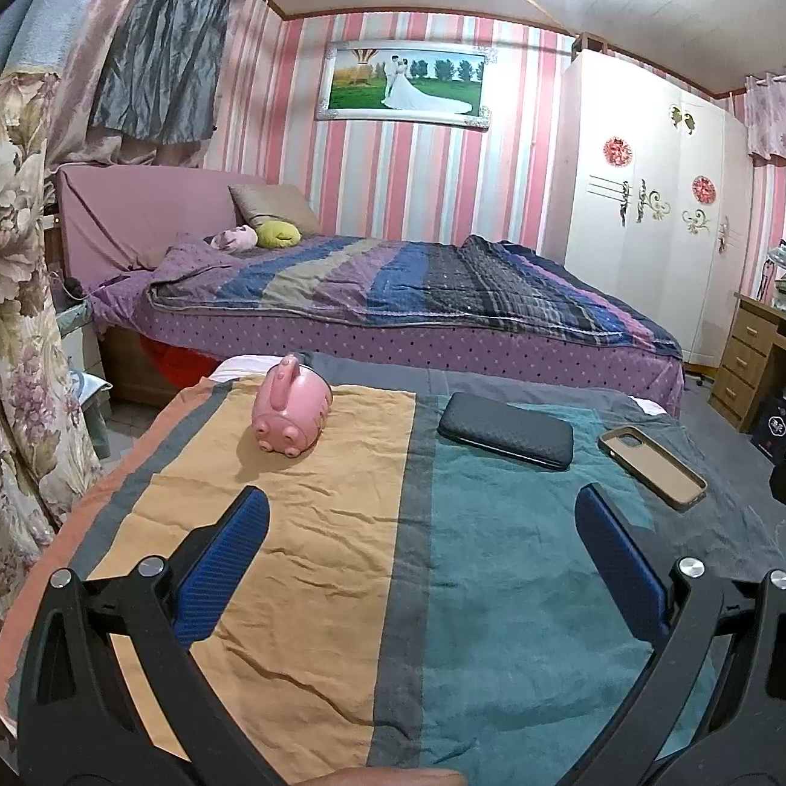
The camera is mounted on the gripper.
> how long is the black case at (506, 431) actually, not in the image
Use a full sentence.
End to end, the black case at (506, 431) spans about 15.6 centimeters.
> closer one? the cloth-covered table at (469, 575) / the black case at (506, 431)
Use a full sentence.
Comparing the cloth-covered table at (469, 575) and the black case at (506, 431), the smaller distance from the camera belongs to the cloth-covered table.
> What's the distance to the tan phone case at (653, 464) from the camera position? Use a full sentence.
The tan phone case at (653, 464) is at a depth of 38.7 centimeters.
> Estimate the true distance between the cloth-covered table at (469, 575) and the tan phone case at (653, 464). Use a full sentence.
The cloth-covered table at (469, 575) and the tan phone case at (653, 464) are 28.6 centimeters apart.
